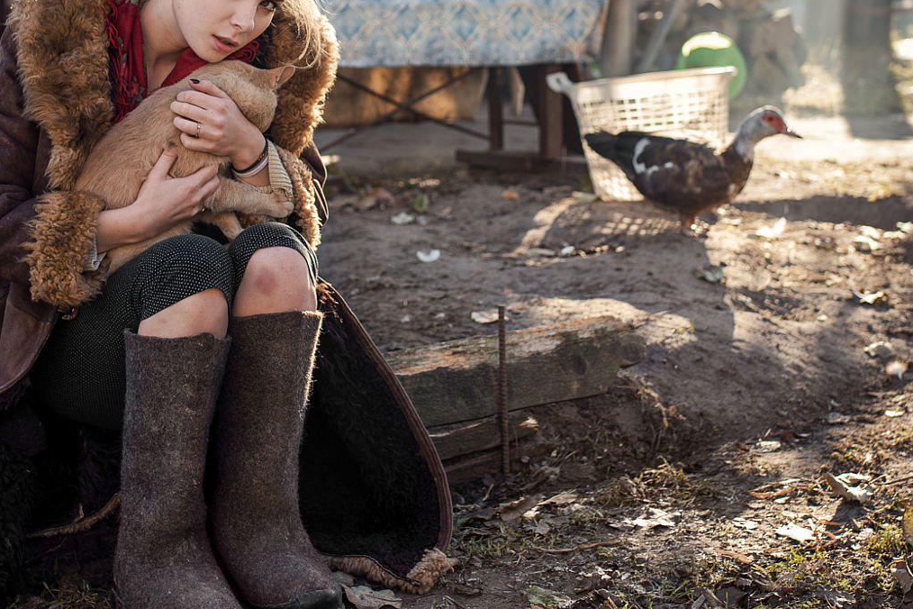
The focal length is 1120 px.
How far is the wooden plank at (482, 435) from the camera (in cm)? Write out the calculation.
Edges: (436, 450), (532, 428)
Actual span ≈ 21.4 cm
Apparent span = √((532 − 436)² + (450 − 428)²) = 98 px
Distance = focal length × actual span / apparent span = 1120 × 21.4 / 98 = 244.6 cm
